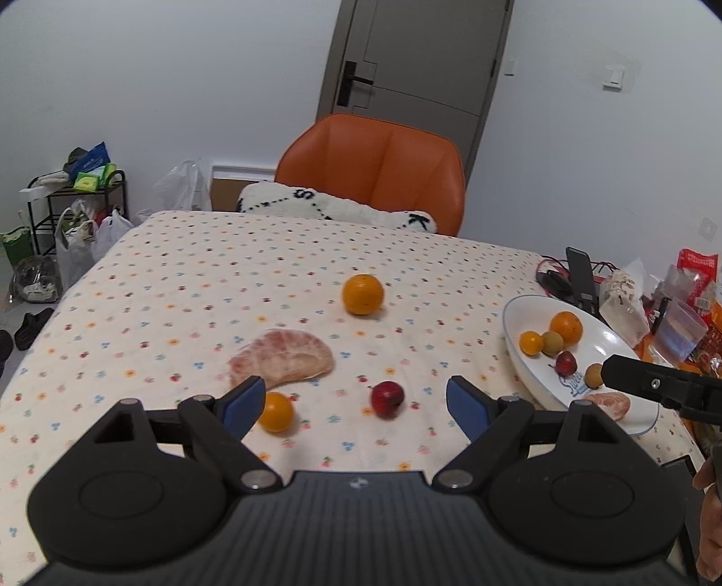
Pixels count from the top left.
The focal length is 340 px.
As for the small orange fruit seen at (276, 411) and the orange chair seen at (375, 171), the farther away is the orange chair.
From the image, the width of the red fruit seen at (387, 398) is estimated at 2.3 centimeters.
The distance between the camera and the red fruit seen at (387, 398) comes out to 22.0 centimeters.
